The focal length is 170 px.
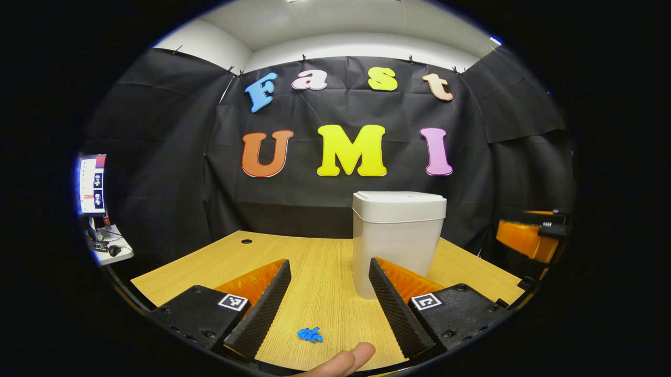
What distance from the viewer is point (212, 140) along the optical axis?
0.77 meters

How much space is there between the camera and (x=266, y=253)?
0.54 meters

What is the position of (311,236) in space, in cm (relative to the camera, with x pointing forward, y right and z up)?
(76.0, -10.8, -23.8)

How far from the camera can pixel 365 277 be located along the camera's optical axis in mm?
299

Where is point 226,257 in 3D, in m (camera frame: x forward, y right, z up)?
(0.455, -0.375, -0.257)

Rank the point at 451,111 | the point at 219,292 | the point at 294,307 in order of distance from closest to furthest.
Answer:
the point at 219,292, the point at 294,307, the point at 451,111

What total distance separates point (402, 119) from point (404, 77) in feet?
1.37

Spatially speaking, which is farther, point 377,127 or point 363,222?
point 377,127

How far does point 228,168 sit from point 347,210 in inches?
26.71

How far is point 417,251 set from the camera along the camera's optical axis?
27.8 centimetres

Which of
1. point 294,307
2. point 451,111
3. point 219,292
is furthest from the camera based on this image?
point 451,111

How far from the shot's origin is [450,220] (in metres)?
0.75

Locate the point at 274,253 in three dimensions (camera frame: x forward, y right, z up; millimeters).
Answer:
(545, -217, -253)

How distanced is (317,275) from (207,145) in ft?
3.25

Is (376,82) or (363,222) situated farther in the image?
(376,82)

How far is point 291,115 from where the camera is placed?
30.94 inches

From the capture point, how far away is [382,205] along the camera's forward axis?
0.27 metres

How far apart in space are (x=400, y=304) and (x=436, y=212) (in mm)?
252

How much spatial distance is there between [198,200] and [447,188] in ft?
4.52

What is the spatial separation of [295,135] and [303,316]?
32.45 inches

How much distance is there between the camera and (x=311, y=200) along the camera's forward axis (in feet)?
2.49

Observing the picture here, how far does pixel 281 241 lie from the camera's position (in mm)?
670

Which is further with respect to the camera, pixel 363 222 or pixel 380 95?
pixel 380 95
